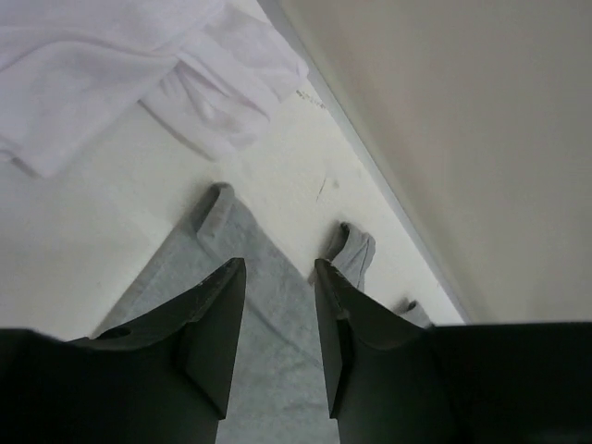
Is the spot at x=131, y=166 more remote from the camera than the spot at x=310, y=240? No.
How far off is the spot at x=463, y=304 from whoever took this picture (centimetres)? 48.7
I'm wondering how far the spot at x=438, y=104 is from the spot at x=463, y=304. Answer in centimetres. 30.1
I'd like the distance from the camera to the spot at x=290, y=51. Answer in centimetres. 25.5
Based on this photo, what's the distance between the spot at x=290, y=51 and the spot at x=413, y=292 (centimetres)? 28.7
